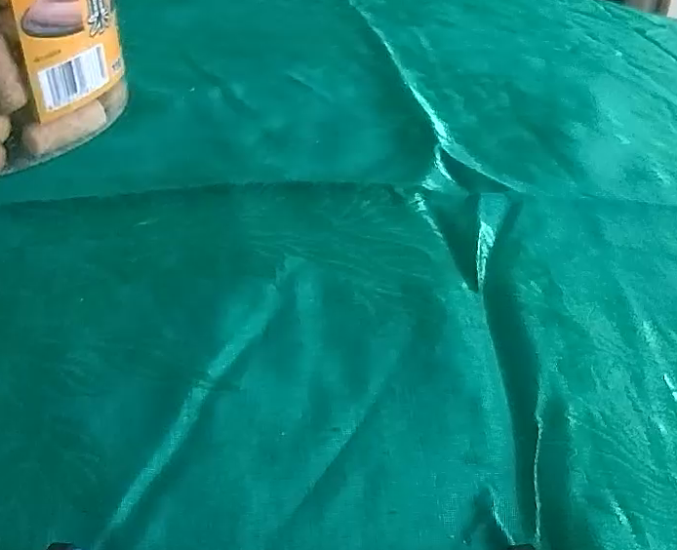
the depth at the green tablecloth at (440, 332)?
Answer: 5.8in
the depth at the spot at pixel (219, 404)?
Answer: 5.1in
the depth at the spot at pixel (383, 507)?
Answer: 4.4in
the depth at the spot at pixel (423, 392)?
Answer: 5.3in
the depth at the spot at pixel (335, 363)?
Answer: 5.5in
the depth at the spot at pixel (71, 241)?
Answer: 6.8in
